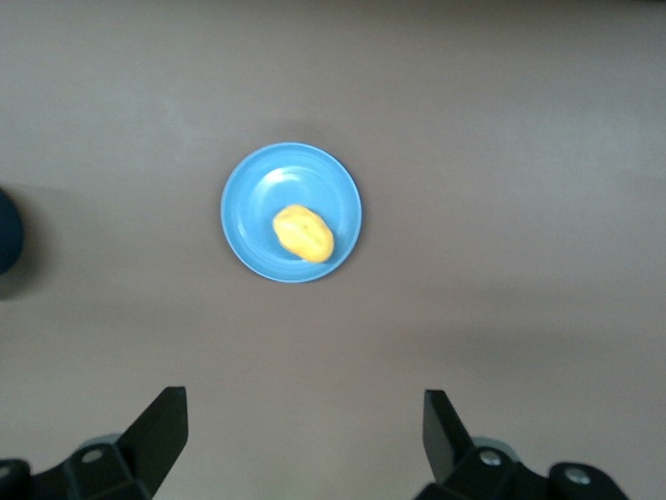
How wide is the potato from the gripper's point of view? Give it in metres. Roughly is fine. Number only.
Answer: 0.06
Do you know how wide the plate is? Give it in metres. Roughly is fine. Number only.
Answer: 0.20
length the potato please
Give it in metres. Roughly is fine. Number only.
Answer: 0.09
